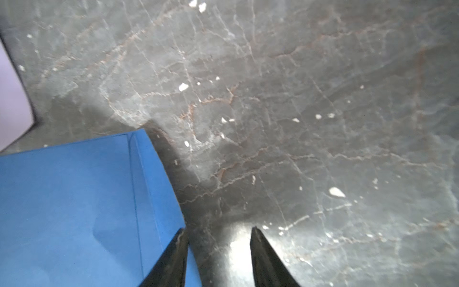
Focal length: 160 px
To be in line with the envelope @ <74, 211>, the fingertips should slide 0.089 m to the left.
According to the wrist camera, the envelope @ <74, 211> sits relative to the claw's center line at 0.010 m up.
